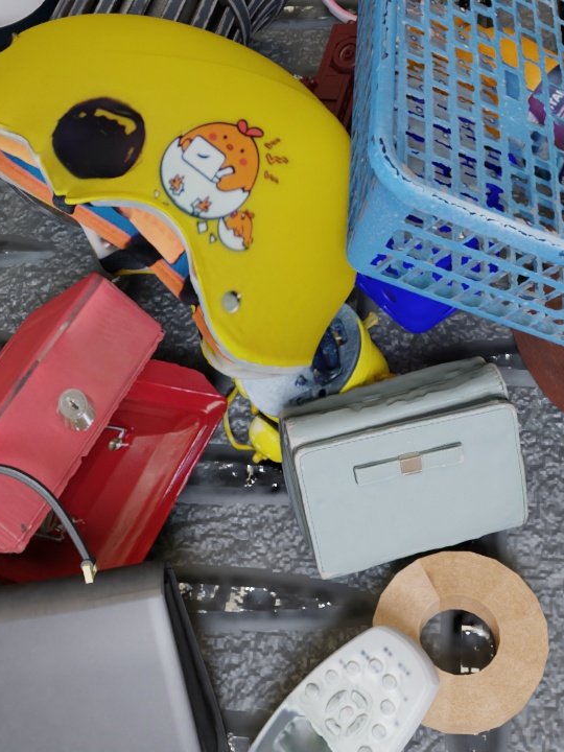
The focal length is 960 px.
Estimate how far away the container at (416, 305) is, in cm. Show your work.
Opposite edges: (356, 285), (501, 188)
Actual size ≈ 11.1 cm
Size in the image = √((501 − 356)² + (285 − 188)²) = 174 px
Distance from the camera = focal length × actual size / size in the image = 960 × 11.1 / 174 = 61.2 cm
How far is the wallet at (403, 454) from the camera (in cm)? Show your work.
Opposite edges: (288, 490), (519, 425)
Actual size ≈ 13.5 cm
Size in the image = √((519 − 288)² + (490 − 425)²) = 240 px
Distance from the camera = focal length × actual size / size in the image = 960 × 13.5 / 240 = 54.0 cm
